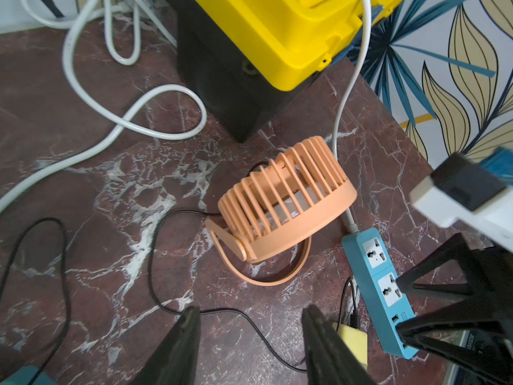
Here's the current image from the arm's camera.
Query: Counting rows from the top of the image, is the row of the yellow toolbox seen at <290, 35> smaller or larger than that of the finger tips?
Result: Smaller.
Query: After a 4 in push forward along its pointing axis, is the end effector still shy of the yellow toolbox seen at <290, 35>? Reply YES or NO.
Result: YES.
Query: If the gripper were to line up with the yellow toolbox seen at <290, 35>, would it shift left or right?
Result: Right.
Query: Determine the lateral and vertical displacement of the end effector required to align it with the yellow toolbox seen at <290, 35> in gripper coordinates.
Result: 1.3 in right; 4.6 in up.
